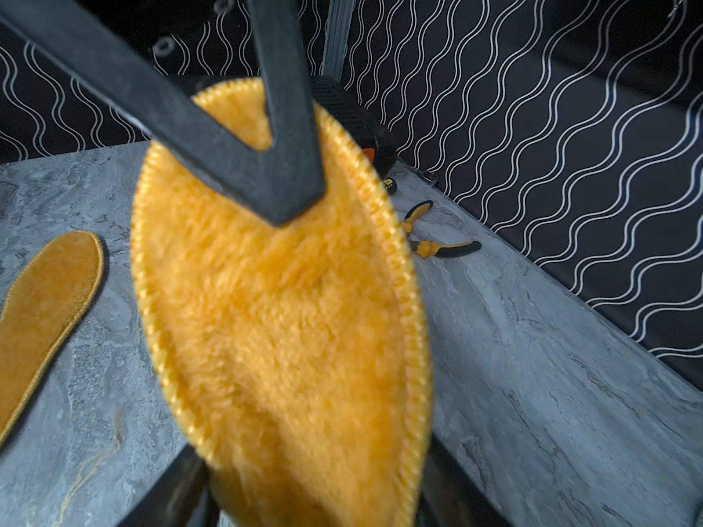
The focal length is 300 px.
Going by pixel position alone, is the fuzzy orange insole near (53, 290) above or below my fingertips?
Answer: The fuzzy orange insole near (53, 290) appears above the fingertips in the image.
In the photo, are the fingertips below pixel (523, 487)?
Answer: No.
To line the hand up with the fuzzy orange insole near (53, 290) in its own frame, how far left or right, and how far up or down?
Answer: Move the gripper 270mm to the left and 75mm down.
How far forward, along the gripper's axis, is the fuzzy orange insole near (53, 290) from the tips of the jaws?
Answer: Approximately 192mm.
